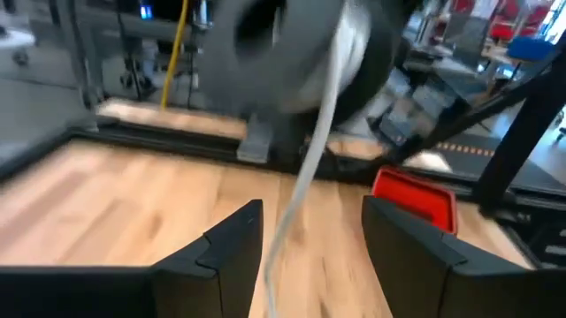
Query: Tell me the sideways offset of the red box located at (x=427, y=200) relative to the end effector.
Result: 209 millimetres right or so.
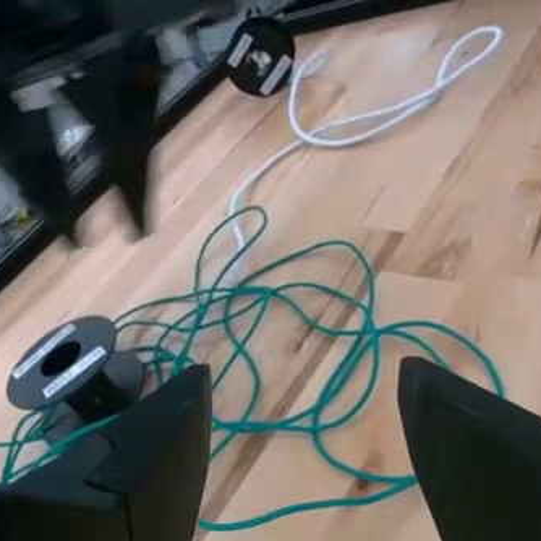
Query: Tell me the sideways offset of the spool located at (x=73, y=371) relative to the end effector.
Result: 106 millimetres left or so.
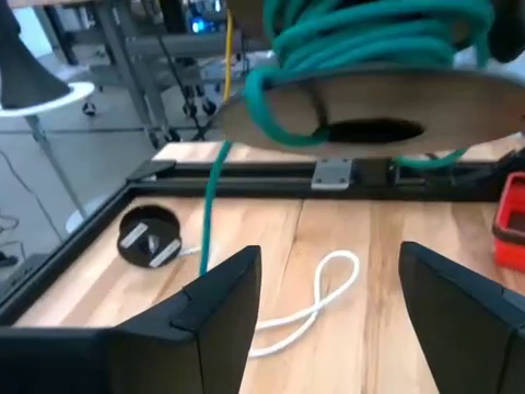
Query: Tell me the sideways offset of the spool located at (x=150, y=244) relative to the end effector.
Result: 178 millimetres left or so.
